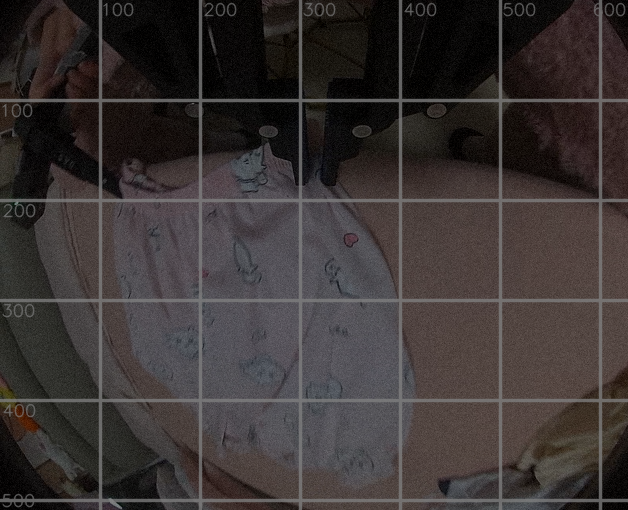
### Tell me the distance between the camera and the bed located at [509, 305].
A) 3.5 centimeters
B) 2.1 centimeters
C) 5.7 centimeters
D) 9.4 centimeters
D

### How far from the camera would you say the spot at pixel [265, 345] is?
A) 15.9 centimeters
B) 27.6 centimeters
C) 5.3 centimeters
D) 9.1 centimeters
A

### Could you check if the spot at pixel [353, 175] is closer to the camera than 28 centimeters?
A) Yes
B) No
A

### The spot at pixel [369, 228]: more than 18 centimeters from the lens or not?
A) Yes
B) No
B

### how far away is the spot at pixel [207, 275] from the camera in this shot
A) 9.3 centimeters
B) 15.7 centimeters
B

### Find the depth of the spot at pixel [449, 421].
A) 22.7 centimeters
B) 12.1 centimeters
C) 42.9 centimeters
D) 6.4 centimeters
B

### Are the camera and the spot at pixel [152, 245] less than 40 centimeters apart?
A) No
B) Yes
B

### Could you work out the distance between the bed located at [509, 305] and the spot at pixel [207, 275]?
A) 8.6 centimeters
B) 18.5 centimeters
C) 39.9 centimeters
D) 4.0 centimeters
B

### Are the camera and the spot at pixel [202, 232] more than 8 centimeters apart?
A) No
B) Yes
B

